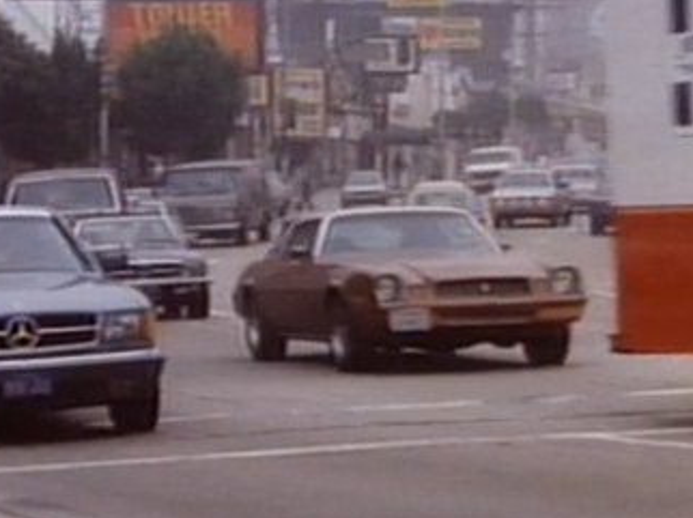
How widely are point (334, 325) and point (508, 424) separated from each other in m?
6.15

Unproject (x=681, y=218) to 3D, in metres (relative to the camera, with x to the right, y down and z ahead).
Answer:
(2.30, -0.28, 20.07)

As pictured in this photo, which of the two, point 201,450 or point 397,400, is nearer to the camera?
point 201,450

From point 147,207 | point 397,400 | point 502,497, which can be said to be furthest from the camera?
point 147,207

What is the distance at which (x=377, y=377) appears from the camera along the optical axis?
25.0 metres

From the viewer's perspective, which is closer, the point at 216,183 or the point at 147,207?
the point at 147,207

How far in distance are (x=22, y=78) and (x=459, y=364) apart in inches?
1862

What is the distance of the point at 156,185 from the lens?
73.6 m

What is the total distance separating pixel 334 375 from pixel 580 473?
9222 mm

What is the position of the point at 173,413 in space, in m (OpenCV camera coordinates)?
(-1.28, 1.14, 21.45)

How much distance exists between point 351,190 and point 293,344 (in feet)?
133

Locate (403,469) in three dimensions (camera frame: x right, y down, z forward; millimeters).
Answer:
(329, 1217, 16855)

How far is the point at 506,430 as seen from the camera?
19.4m

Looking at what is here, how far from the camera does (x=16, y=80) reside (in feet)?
239

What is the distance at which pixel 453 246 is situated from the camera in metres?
26.2

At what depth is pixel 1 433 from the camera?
20.0 metres

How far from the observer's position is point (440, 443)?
18438 mm

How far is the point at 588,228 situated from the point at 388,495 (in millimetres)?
53770

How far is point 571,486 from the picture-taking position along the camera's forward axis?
51.8 ft

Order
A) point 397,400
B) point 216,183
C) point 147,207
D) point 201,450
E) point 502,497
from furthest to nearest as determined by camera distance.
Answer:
point 216,183 > point 147,207 > point 397,400 > point 201,450 > point 502,497

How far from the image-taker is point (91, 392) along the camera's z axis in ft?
61.0

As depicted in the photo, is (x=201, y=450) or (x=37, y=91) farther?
(x=37, y=91)

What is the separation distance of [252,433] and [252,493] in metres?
3.77
